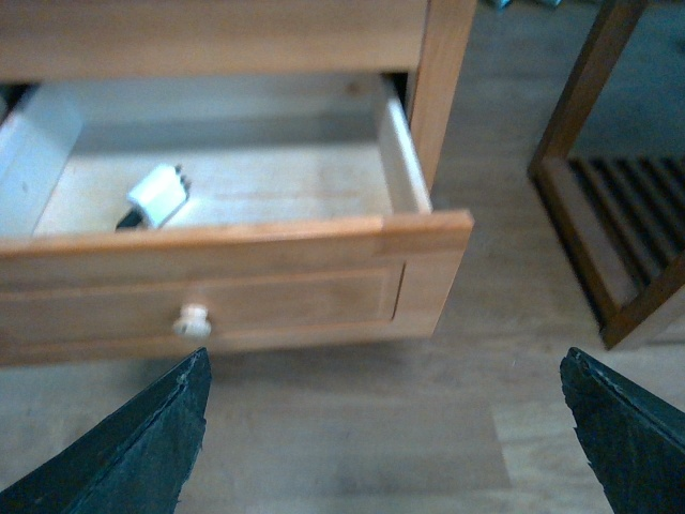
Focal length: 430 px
> Report fingertip-to-drawer located at (268, 288) range.
A) 160.9 cm
B) 79.7 cm
C) 19.5 cm
D) 39.5 cm
C) 19.5 cm
> Can you tell me the distance from the gripper's fingers to the charger located at (160, 195)?
A) 60.9 cm
B) 34.8 cm
C) 187.0 cm
D) 106.8 cm
B) 34.8 cm
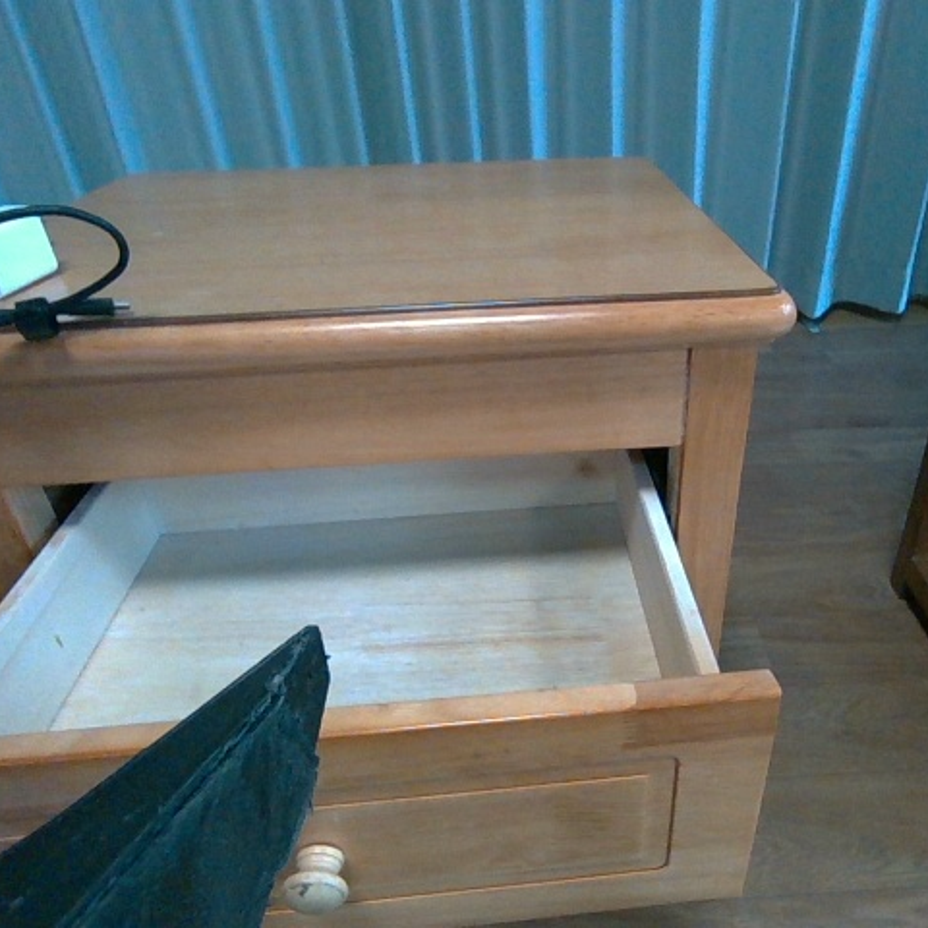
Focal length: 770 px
> Report fingertip-to-drawer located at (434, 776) range.
A) 22.3 cm
B) 46.4 cm
A) 22.3 cm
> Can you tell me the distance from the gripper's fingers to the charger?
A) 43.2 cm
B) 61.8 cm
A) 43.2 cm
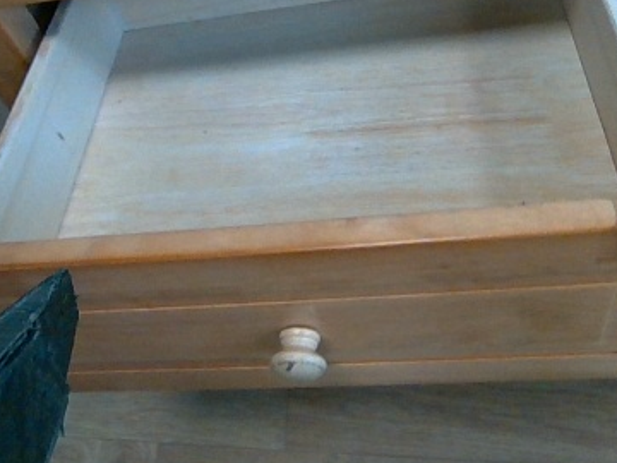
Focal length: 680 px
> Report fingertip-to-knob range.
A) 21.6 cm
B) 43.7 cm
C) 10.7 cm
A) 21.6 cm
